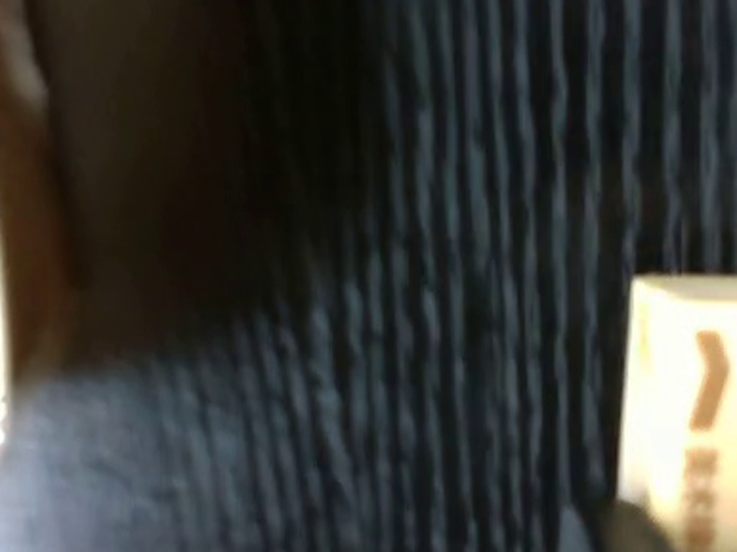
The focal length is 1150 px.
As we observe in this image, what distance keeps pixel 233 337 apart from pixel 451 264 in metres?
0.03

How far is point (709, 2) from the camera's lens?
0.459 feet

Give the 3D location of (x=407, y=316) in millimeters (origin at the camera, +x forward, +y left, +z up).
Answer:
(151, -5, -5)

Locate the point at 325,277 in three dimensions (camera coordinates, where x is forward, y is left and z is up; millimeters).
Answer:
(151, 6, 0)

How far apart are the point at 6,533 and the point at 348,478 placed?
0.166 ft

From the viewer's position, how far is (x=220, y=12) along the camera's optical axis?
143 millimetres

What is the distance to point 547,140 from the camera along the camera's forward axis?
0.14 meters

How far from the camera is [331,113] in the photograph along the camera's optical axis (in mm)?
145

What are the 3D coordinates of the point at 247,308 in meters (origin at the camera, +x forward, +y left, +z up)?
(0.153, 0.016, -0.004)

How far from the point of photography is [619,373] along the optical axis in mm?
151

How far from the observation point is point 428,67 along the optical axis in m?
0.14

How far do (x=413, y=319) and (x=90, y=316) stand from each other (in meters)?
0.04

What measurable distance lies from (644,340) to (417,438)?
3.2 cm

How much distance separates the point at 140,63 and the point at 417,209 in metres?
0.04

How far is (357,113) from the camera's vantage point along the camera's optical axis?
0.475ft

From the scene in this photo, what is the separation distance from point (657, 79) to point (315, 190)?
0.04 metres

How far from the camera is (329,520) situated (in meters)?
0.16

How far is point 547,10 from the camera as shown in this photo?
140 millimetres
